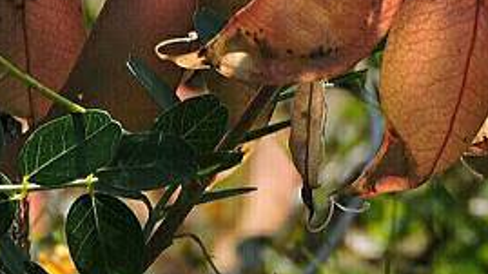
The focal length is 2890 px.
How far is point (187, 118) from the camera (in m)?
0.592
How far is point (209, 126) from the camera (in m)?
0.594
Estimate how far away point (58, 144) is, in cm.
58.1
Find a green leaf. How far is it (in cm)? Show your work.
Position in the image: (69, 147)
Opposite edges: (19, 167), (122, 127)
Size in the image = sqrt((122 - 19)^2 + (167 - 127)^2) = 110 px
Physical size: about 2.2 cm
Depth = focal length * physical size / size in the image = 2890 * 2.2 / 110 = 57.8 cm
